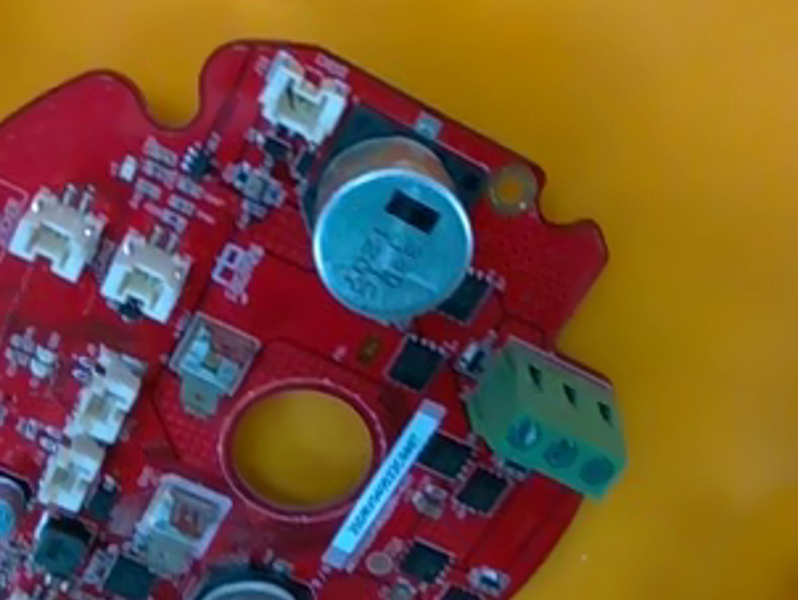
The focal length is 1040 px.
Two boxes are each made to snugly fit one item, the green block seen at <548, 421> or the round red circuit board seen at <252, 387>. Which box is made for the round red circuit board seen at <252, 387>, the smaller box or the bigger box? Format: JSON
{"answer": "the bigger box"}

On a crowded shelf, which would be harder to squeeze into a gap, the round red circuit board seen at <252, 387> or the green block seen at <548, 421>? Format: JSON
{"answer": "the round red circuit board"}

If you had to point to where the round red circuit board seen at <252, 387> isn't, would you point right or left of centre? Format: JSON
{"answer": "right"}

